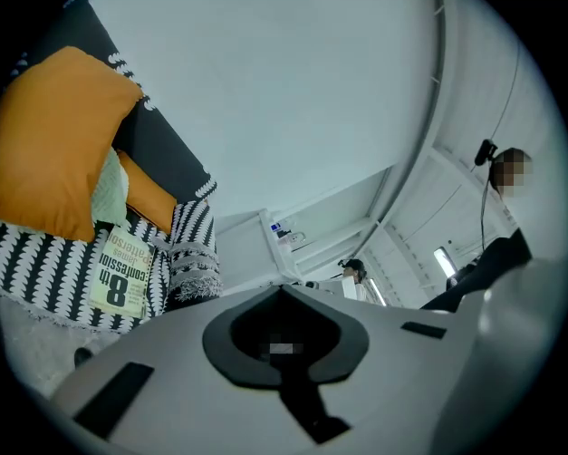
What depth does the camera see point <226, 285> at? 86.3 centimetres
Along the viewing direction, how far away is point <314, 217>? 170.1 centimetres
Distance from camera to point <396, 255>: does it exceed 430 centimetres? No
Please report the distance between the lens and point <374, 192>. 186.1 centimetres
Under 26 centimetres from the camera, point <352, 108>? No
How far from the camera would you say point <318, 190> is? 111.3 centimetres
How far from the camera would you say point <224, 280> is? 88.4 centimetres
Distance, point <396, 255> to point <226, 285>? 326.2 centimetres
